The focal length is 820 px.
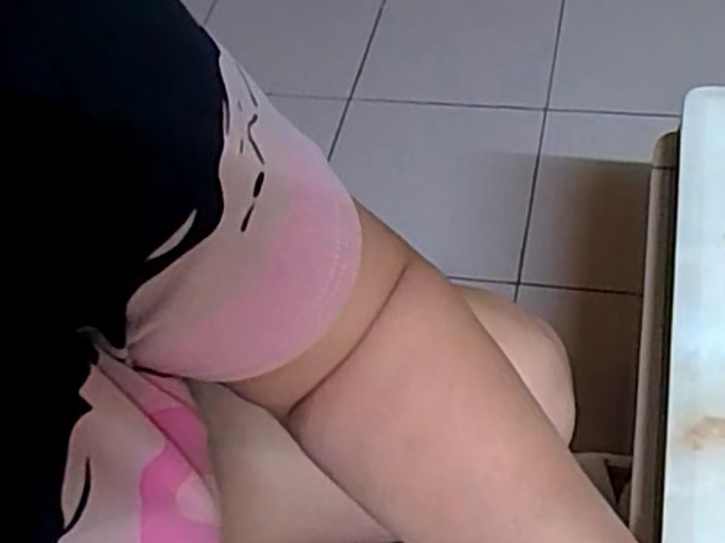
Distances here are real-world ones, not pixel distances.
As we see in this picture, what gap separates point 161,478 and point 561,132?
36.38 inches

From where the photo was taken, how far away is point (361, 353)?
0.352m

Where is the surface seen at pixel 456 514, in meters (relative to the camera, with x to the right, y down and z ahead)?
(0.037, 0.093, 0.320)

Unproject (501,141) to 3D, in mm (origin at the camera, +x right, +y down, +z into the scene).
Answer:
(199, -185, 1150)

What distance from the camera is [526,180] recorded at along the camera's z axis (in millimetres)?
1113

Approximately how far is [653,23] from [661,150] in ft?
2.720

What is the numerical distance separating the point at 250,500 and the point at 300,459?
0.117 feet

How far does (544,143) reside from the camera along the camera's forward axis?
3.659ft

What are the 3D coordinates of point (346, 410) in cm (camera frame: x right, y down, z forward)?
(-0.6, 5.7, 35.2)

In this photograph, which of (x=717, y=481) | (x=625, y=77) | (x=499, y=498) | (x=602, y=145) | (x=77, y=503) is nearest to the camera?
(x=77, y=503)

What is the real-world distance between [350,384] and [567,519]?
10.4cm

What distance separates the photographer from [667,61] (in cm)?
142.1

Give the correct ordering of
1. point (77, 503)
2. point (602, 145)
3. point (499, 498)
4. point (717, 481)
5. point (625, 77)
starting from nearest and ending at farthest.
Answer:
point (77, 503) < point (499, 498) < point (717, 481) < point (602, 145) < point (625, 77)

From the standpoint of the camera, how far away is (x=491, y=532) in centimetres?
31.0

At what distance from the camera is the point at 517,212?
3.679 feet

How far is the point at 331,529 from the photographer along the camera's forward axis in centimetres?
46.5

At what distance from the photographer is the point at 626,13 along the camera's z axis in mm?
1355

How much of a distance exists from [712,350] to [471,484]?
0.747 ft

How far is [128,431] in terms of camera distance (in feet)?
0.911

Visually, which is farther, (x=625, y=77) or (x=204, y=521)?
(x=625, y=77)

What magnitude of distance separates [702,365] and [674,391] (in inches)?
0.89

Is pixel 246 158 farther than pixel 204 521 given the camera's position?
No

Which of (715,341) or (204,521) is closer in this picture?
(204,521)
